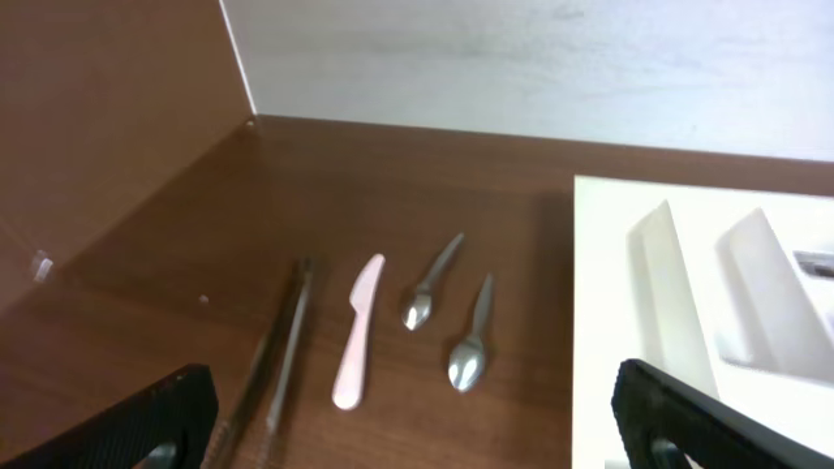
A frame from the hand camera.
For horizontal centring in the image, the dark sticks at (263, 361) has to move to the right.
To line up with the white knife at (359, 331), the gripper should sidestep left.
